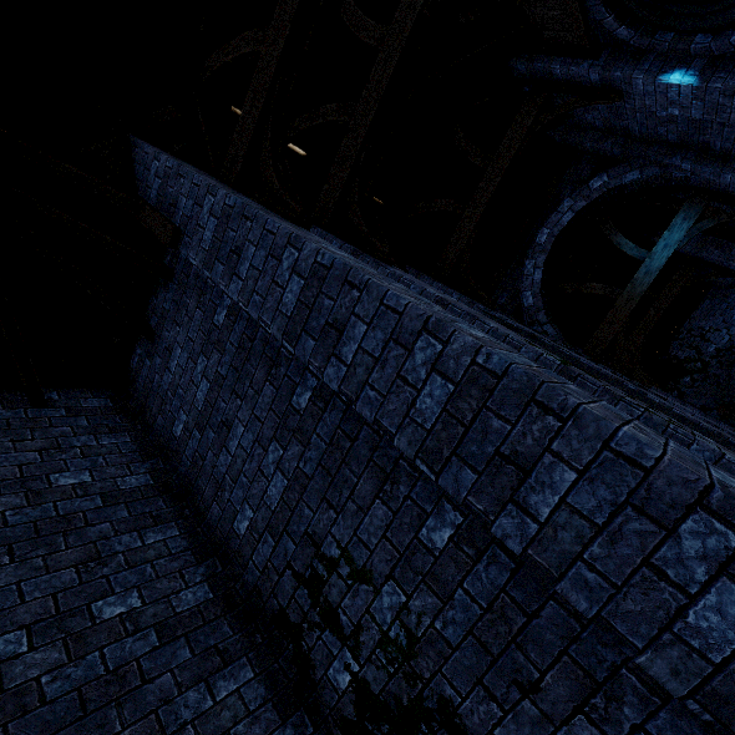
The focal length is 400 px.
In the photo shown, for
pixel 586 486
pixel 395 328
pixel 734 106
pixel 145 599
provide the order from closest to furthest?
pixel 586 486 → pixel 395 328 → pixel 145 599 → pixel 734 106

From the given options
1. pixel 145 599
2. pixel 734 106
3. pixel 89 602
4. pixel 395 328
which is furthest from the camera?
pixel 734 106

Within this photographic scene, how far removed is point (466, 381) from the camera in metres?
2.26

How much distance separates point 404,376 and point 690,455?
154cm

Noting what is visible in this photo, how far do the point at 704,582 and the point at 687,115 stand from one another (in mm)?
8688

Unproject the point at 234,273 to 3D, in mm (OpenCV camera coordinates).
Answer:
(-1239, -881, 3664)

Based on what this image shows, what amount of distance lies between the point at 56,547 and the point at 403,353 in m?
3.53

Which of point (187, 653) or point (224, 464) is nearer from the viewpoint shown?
point (187, 653)

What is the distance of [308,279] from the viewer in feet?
10.1

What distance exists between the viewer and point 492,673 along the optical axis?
7.86 ft

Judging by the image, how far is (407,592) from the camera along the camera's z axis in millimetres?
2757

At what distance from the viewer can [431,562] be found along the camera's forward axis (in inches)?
105

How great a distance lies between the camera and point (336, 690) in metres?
3.09

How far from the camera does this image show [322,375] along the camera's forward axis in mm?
2959

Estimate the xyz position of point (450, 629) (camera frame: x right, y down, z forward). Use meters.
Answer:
(0.52, 1.66, 2.56)

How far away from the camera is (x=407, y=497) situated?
110 inches

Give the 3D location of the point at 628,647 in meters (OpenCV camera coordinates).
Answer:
(1.13, 1.21, 1.78)

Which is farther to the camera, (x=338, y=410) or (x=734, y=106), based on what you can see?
(x=734, y=106)

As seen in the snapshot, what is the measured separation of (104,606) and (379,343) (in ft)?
10.3

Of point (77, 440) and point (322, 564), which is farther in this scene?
point (77, 440)

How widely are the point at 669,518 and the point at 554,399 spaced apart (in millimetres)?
646

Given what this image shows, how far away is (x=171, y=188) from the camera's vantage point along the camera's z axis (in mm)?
4498

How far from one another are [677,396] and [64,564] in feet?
64.8
